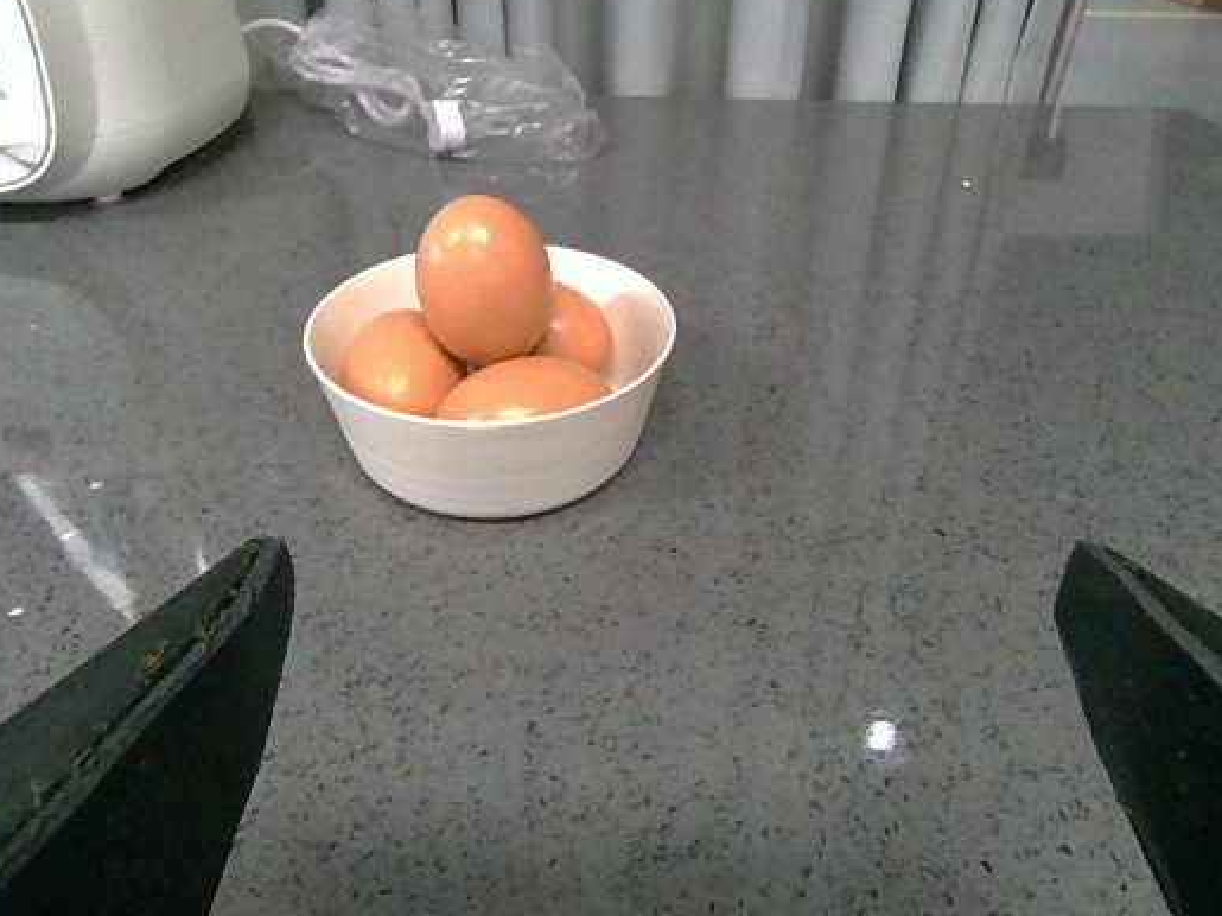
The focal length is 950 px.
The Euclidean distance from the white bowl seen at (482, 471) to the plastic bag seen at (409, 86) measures 0.41 meters.
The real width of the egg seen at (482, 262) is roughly 0.04 meters.
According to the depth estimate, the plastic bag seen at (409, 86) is 0.62 meters from the camera.
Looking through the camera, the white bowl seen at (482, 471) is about 0.27 meters away.
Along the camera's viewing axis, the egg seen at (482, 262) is 0.28 meters out.
